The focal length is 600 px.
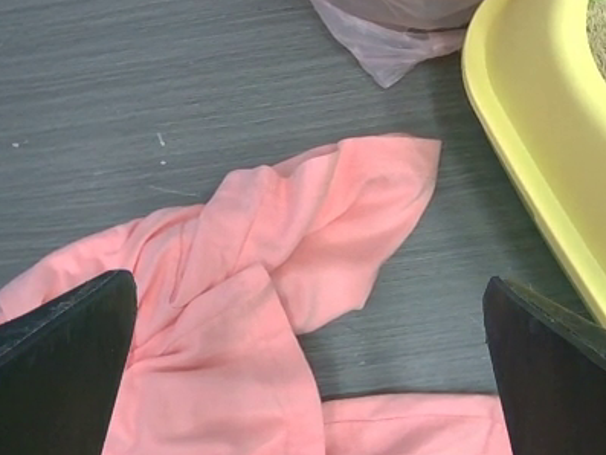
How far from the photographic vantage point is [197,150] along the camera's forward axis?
0.427m

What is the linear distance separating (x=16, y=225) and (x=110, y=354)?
0.336 metres

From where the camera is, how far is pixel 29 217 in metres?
0.425

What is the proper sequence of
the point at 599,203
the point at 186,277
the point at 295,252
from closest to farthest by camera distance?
the point at 599,203 → the point at 186,277 → the point at 295,252

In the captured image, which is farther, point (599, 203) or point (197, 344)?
point (197, 344)

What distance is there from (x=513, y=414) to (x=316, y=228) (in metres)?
0.267

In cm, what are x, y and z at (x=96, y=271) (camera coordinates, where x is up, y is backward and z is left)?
(-2.8, -39.1, 13.4)

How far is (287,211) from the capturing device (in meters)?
0.373

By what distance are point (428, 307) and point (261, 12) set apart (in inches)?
9.80

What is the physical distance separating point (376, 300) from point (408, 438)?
0.288 feet

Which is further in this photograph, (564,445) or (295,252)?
(295,252)

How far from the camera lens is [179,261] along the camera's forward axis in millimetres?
359

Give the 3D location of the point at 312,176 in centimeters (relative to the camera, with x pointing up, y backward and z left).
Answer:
(3.2, -36.9, -0.6)

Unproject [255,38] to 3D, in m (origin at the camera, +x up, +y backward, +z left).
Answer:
(0.140, -0.444, 0.035)

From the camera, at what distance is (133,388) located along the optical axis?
1.146 ft

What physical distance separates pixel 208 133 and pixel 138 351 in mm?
161

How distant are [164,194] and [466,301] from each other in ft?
0.716

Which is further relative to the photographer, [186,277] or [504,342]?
[186,277]

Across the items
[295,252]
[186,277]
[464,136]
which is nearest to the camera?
[186,277]

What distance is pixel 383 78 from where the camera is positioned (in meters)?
0.417

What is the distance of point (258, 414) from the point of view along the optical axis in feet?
1.141

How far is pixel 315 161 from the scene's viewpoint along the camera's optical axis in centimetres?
36.8

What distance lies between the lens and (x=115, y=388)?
13.7cm
